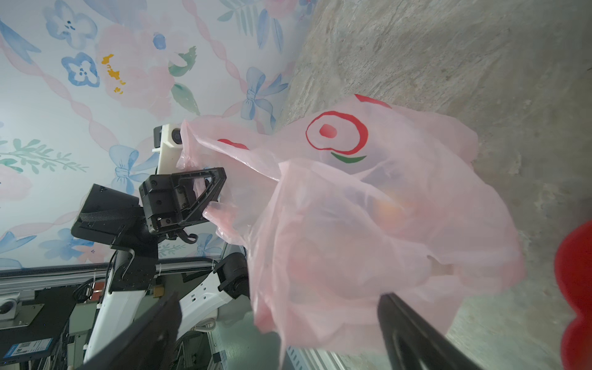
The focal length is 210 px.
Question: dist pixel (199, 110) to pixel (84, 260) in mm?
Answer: Approx. 544 millimeters.

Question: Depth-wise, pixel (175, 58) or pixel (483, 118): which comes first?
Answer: Pixel (483, 118).

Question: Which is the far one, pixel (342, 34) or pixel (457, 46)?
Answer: Pixel (342, 34).

